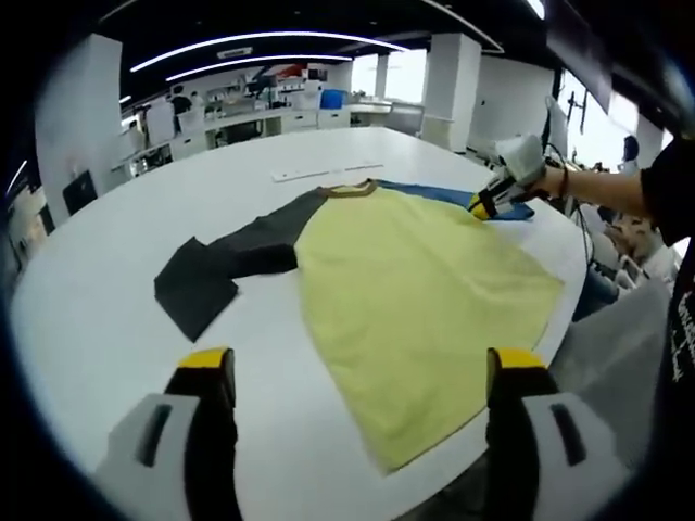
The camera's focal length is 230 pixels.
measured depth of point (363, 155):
67 centimetres
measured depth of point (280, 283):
26 centimetres
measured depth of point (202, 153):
78 centimetres
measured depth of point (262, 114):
207 centimetres
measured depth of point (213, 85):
357 centimetres
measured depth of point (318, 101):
208 centimetres
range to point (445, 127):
333 centimetres
